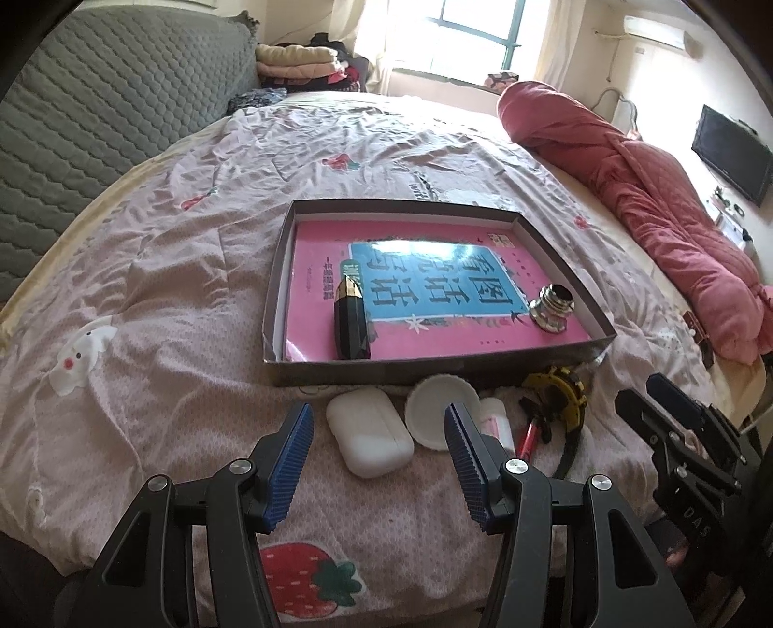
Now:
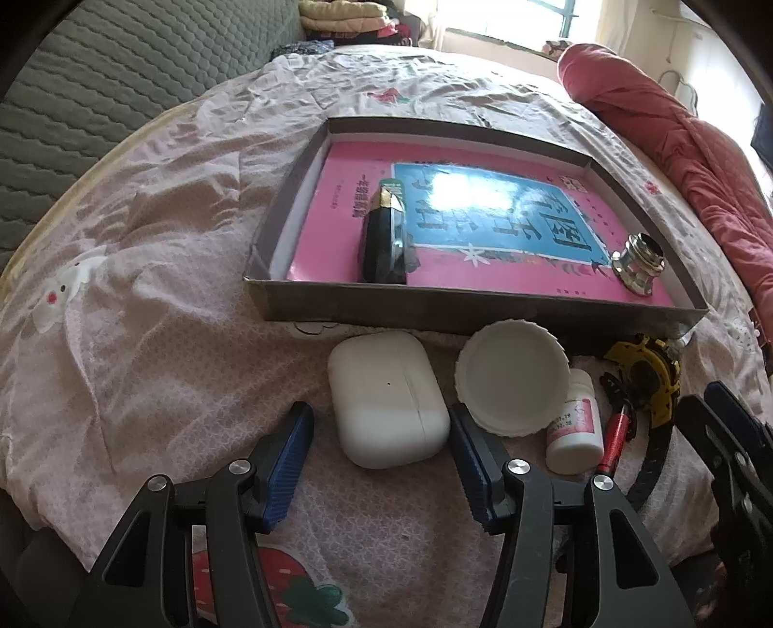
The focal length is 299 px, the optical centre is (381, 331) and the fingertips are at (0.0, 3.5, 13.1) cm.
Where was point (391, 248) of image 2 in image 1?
[358, 330]
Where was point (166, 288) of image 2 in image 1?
[187, 361]
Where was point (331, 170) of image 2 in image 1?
[300, 253]
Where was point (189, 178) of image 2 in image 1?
[180, 257]
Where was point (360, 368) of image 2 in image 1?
[350, 413]
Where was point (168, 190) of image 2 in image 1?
[165, 269]
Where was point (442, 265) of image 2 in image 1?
[394, 335]
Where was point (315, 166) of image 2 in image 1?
[288, 251]
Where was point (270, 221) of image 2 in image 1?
[269, 313]
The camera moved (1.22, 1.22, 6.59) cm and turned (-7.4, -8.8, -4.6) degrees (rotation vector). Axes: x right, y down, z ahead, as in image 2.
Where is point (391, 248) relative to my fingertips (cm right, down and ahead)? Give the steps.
In image 1: (358, 330)
Lens distortion: small
With the camera's turn undone = (358, 330) rotated by (7.4, 8.8, 4.6) degrees = (406, 291)
Disparity in y = 291 - 248 = 43 px
Pixels from centre = 291 - 331 = -40 px
Depth = (focal length × move down - pixels from centre × move ahead) / disparity = (299 × 1.22 - (-40) × 6.59) / 43 = (364.78 - (-263.6)) / 43 = 628.38 / 43 = 14.6 cm
Right of the camera = (x - centre x) × depth / focal length = (391 - 381) × 14.6 / 299 = 0.5 cm
Down from the camera = (y - centre y) × depth / focal length = (248 - 331) × 14.6 / 299 = -4.1 cm
From the fingertips = (right, down, depth) - fingertips = (0.5, -4.1, 14.6) - (0.0, 3.5, 13.1) = (0.5, -7.6, 1.5) cm
Would closing now pinch that exact spot? no
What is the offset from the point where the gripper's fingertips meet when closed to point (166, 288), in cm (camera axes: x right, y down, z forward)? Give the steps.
In image 1: (187, 361)
Lens distortion: too large to triangulate
Estimated depth ≈ 14.2 cm
Right of the camera ≈ -12.7 cm
Down from the camera ≈ -2.5 cm
From the fingertips = (right, down, depth) - fingertips = (-12.7, -2.5, 14.2) - (0.0, 3.5, 13.1) = (-12.7, -6.0, 1.1) cm
Would closing now pinch that exact spot? no
